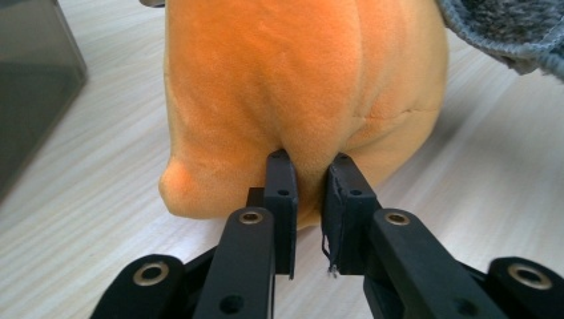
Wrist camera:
**Tell me if pixel [242, 235] is beyond 100 mm from the camera.**
no

**Checking: how far is pixel [407, 181] from my camera right now?**
The depth is 181 mm.

**For my depth test, please say which of pixel [474, 221] and pixel [225, 184] is the farther object.**
Pixel [474, 221], it's more distant.

